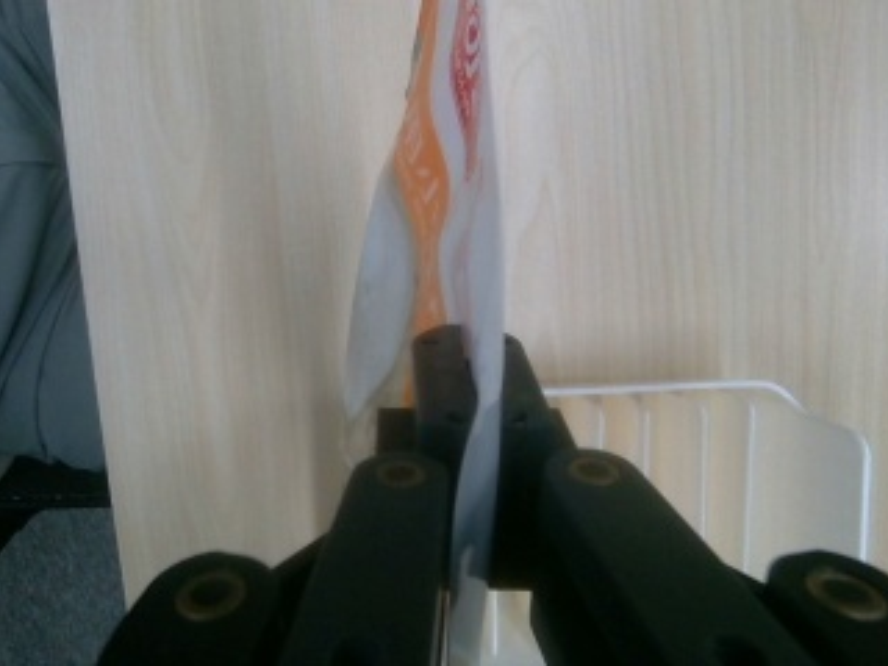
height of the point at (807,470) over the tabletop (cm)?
6.8 centimetres
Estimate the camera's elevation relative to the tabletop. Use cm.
34.0 centimetres
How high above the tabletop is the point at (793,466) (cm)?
6.1 centimetres
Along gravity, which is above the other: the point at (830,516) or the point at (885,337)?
the point at (830,516)
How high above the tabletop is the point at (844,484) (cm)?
8.5 centimetres
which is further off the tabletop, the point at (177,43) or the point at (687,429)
the point at (687,429)
